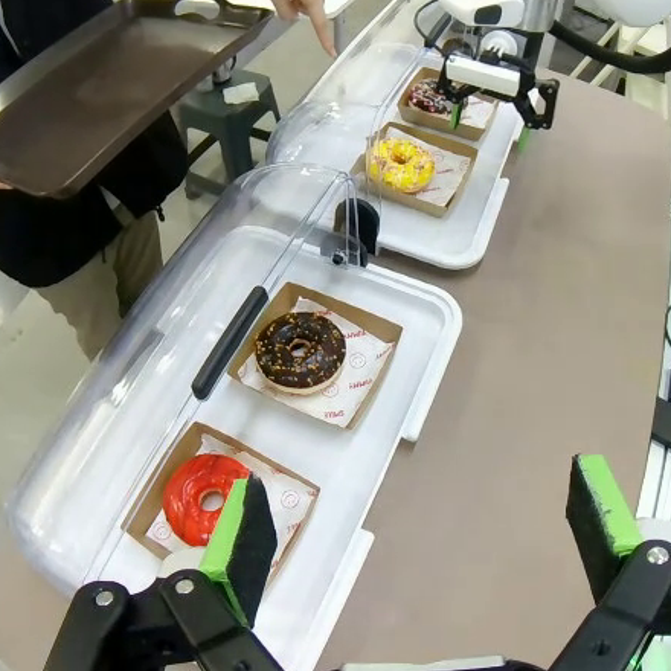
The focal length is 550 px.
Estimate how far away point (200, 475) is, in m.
0.483
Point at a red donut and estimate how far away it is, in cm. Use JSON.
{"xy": [206, 475], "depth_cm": 48.3}
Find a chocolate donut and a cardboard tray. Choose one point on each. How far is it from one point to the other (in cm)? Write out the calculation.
Chocolate donut: at (301, 349), depth: about 56.5 cm
Cardboard tray: at (382, 327), depth: about 59.3 cm
Offset in the image plane: about 8.7 cm
Depth offset = 59.3 - 56.5 = 2.8 cm
Total distance = sqrt(offset in the image plane^2 + depth offset^2) = sqrt(8.7^2 + 2.8^2) = 9.1 cm
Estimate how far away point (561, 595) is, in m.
0.462
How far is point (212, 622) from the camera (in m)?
0.081
